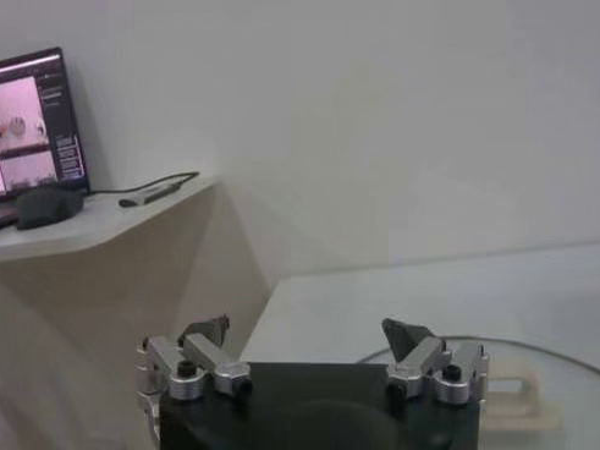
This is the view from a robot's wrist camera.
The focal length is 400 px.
Please tell me the depth of the spot at (284, 55) as seen from the camera.
A: 0.153 m B: 0.311 m C: 0.636 m
-> C
Which sits further from the lens, the spot at (77, 396) or the spot at (378, 89)?
A: the spot at (378, 89) B: the spot at (77, 396)
-> B
Give an estimate of the distance between the spot at (214, 251) and the spot at (378, 89).
A: 0.620 m B: 0.400 m
-> B
Quick one: how much further out is the spot at (243, 295) than the spot at (572, 185)?
A: 0.066 m B: 0.097 m C: 0.144 m D: 0.213 m
-> C
